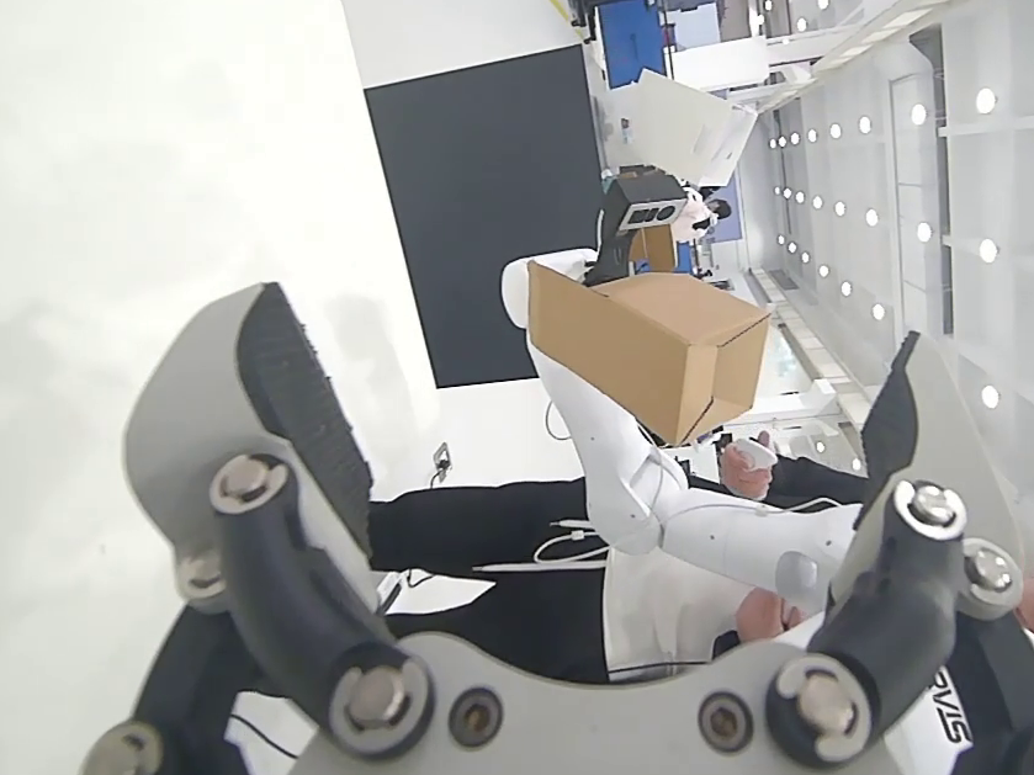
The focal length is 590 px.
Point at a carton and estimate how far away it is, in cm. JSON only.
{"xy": [632, 348], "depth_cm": 40.0}
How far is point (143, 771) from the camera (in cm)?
6.2
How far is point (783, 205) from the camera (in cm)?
737.3
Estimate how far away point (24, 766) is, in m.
0.293
